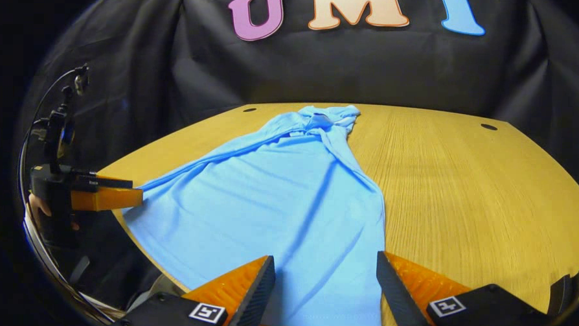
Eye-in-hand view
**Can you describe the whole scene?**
A light blue cloth item lies on a light wooden table, bunched up at its far end, with a gripper's orange and black fingers in the foreground. Another orange and black gripper is at the left, by the edge of the cloth. Behind the table hangs a black backdrop with colourful letters on it, partly cut off at the top.

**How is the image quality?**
Well lit in the middle, with dark edges

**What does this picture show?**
A light blue piece of fabric, possibly a garment, is spread on a wooden table with orange and black gripper fingers around it.

**depth of the table at (492, 190)**
It's about 17.2cm away.

**Report the depth value at the shirt at (291, 209).**
Around 22.4cm.

**Report the point-to-point distance between the shirt at (291, 209) and the table at (492, 190).**
About 27.2cm apart.

